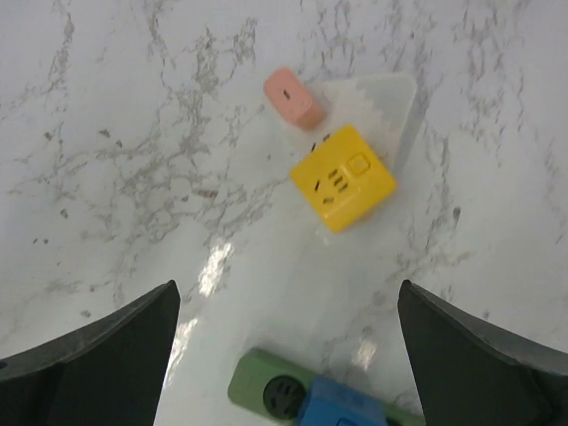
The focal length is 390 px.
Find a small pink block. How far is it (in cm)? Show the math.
Position in the image: (300, 109)
Opposite edges: (279, 113), (306, 89)
Size in the image = sqrt((306 - 279)^2 + (113 - 89)^2) = 36 px
Physical size: about 2.7 cm
Distance from the camera = focal length * physical size / size in the image = 390 * 2.7 / 36 = 29.2 cm
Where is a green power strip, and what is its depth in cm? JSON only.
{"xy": [258, 366], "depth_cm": 33.2}
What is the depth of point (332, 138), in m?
0.282
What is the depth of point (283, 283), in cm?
36.7
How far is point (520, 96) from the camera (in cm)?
36.5
